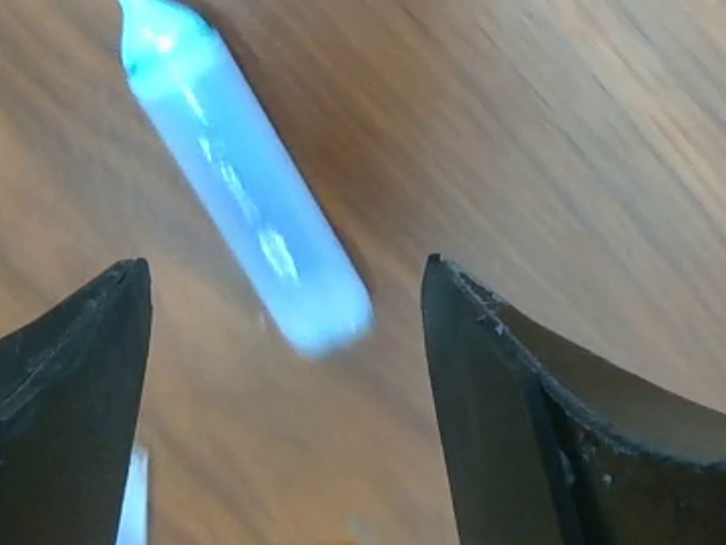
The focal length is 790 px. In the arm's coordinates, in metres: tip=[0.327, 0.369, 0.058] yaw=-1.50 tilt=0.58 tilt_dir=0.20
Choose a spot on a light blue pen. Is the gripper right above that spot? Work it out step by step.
Light blue pen: at (236, 196)
Going straight down, the gripper lands at: (297, 213)
Offset right in the image: about -0.014 m
Offset up in the image: about 0.005 m
Image right, in the arm's axes = (cos(yaw), sin(yaw)) = (cos(-1.50), sin(-1.50)) = (0.071, -0.997)
Image up, in the arm's axes = (-sin(yaw), cos(yaw)) = (0.997, 0.071)
Move = offset right * image right + offset up * image up = -0.014 * (0.071, -0.997) + 0.005 * (0.997, 0.071) = (0.004, 0.014) m
Goal = tip + move = (0.327, 0.369) + (0.004, 0.014) = (0.331, 0.383) m
Distance to move = sqrt(0.004^2 + 0.014^2) = 0.015 m
Lined up (within 0.02 m)? 0.015 < 0.02, so yes
